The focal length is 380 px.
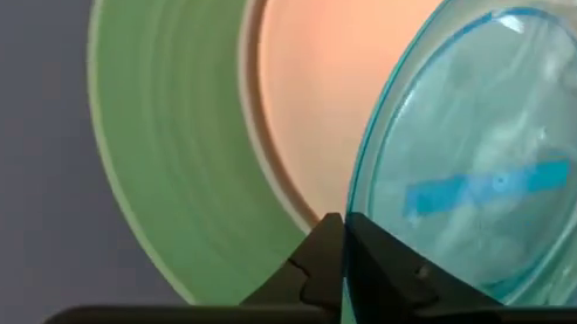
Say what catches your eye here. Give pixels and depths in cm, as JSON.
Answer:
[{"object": "cream plate", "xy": [304, 78], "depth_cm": 16.9}]

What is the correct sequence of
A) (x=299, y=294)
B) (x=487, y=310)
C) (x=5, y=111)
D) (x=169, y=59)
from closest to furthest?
(x=487, y=310) → (x=299, y=294) → (x=169, y=59) → (x=5, y=111)

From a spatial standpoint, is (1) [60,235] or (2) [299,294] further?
(1) [60,235]

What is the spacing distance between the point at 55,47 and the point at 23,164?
0.184 feet

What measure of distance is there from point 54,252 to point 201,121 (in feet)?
0.299

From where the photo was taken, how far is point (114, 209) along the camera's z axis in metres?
0.181

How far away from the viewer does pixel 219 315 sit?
3.5 cm

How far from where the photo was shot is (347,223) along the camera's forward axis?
9.6cm

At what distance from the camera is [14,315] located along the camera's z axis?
0.551 feet

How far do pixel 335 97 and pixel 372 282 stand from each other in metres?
0.110

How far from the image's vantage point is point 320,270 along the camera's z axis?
0.070m

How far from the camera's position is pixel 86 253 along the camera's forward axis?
176 millimetres

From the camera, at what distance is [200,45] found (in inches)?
6.30

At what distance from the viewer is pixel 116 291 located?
17.8cm

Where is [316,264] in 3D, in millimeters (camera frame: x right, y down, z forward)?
(5, 20, 72)

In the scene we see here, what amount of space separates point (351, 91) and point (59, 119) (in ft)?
0.447

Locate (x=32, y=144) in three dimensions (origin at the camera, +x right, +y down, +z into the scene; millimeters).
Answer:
(-116, -8, 175)

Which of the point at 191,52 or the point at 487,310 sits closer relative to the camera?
the point at 487,310
